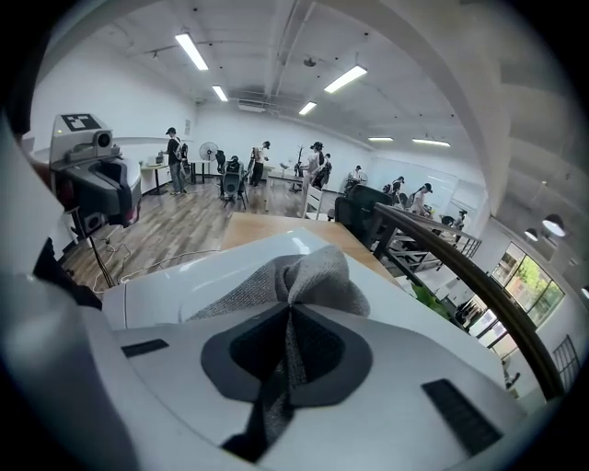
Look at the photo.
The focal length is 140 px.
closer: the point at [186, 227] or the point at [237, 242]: The point at [237, 242].
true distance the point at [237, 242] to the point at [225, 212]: 2.27 m.
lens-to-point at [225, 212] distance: 2.57 m.
